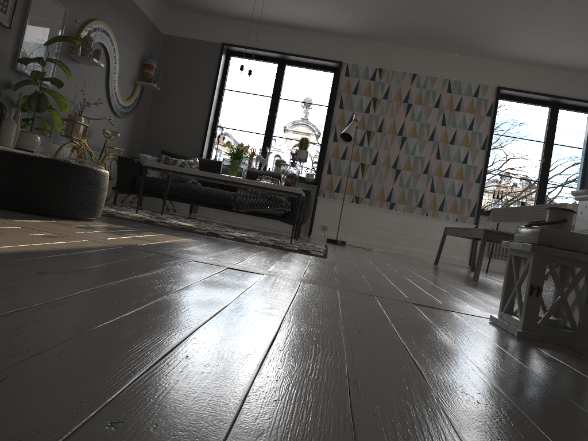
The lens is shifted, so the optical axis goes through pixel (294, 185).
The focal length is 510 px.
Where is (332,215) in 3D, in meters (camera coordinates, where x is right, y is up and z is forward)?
(0.56, -0.43, 7.38)

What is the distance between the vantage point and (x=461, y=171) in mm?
7302

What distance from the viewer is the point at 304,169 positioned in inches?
1518

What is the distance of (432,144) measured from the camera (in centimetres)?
736

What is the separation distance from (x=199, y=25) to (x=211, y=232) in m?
4.83

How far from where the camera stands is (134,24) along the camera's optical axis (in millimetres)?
6731

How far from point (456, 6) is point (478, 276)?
3.28 meters

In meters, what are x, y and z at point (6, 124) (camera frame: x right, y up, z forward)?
(-2.36, 0.50, 4.17)

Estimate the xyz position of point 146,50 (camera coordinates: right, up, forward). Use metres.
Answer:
(-2.11, 1.94, 7.27)

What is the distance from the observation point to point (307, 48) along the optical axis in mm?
7584

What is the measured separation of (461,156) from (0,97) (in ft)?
18.9

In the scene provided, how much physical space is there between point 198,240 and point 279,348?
226 cm

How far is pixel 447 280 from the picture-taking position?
3781mm

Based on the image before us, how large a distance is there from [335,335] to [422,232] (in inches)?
247

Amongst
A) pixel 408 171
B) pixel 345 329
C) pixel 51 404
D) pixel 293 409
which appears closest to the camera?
pixel 51 404

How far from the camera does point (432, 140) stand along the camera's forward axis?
7.36m

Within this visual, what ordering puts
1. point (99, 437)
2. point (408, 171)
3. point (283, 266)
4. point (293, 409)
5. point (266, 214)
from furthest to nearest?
point (408, 171) > point (266, 214) > point (283, 266) > point (293, 409) > point (99, 437)

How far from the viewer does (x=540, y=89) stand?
24.0 feet

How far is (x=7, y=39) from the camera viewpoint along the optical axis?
4376 mm

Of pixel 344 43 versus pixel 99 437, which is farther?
pixel 344 43

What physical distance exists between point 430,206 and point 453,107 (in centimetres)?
148

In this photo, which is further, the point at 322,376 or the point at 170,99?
the point at 170,99

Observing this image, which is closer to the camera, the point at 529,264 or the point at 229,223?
the point at 529,264
